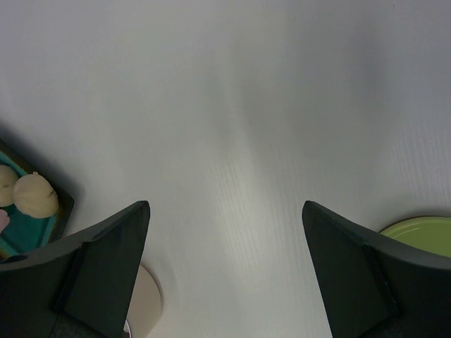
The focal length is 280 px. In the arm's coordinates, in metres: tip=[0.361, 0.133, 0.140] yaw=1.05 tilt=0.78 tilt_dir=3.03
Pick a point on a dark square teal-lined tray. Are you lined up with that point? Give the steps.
Dark square teal-lined tray: at (25, 234)
Where the gripper would land if it went straight down: (275, 171)
Gap right in the picture ~ -0.369 m
Gap up in the picture ~ -0.112 m
Picture right, in the arm's axes = (cos(yaw), sin(yaw)) = (cos(1.05), sin(1.05)) = (0.498, 0.867)
Picture up, in the arm's axes = (-sin(yaw), cos(yaw)) = (-0.867, 0.498)
Move = gap right * picture right + gap up * picture up = -0.369 * (0.498, 0.867) + (-0.112) * (-0.867, 0.498) = (-0.087, -0.376) m
New position = tip + move = (0.361, 0.133) + (-0.087, -0.376) = (0.274, -0.243) m
Length of the move = sqrt((-0.087)**2 + (-0.376)**2) = 0.386 m
Lined up (within 0.02 m)? 0.386 >= 0.02, so no
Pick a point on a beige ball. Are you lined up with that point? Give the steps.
Beige ball: at (35, 197)
Where the gripper would land if it went straight down: (275, 171)
Gap right in the picture ~ -0.283 m
Gap up in the picture ~ -0.039 m
Picture right, in the arm's axes = (cos(yaw), sin(yaw)) = (cos(1.05), sin(1.05)) = (0.498, 0.867)
Picture up, in the arm's axes = (-sin(yaw), cos(yaw)) = (-0.867, 0.498)
Move = gap right * picture right + gap up * picture up = -0.283 * (0.498, 0.867) + (-0.039) * (-0.867, 0.498) = (-0.107, -0.265) m
New position = tip + move = (0.361, 0.133) + (-0.107, -0.265) = (0.254, -0.132) m
Length of the move = sqrt((-0.107)**2 + (-0.265)**2) = 0.286 m
Lined up (within 0.02 m)? 0.286 >= 0.02, so no
